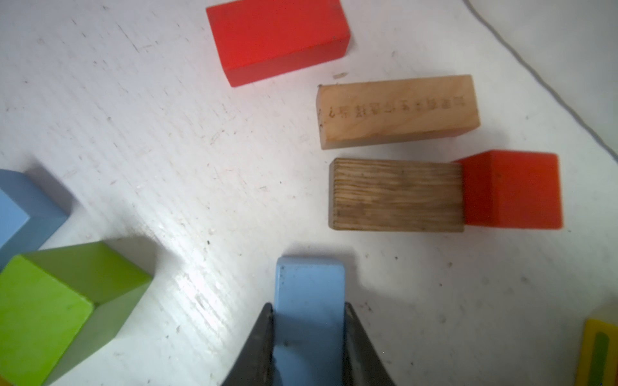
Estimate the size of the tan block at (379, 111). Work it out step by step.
Physical size ≈ 7.6 cm
Opposite edges: (318, 118), (476, 102)
Size in pixels = √((476 - 318)² + (118 - 102)²) = 159 px
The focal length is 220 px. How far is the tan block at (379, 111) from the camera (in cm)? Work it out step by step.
Distance from the camera = focal length × physical size / size in pixels = 220 × 7.6 / 159 = 10.5 cm
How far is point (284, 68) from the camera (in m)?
0.106
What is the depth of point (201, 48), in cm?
10.9
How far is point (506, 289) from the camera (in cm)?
11.1
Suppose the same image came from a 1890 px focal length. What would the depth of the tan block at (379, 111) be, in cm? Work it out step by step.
Distance from the camera = focal length × physical size / size in pixels = 1890 × 7.6 / 159 = 90.3 cm
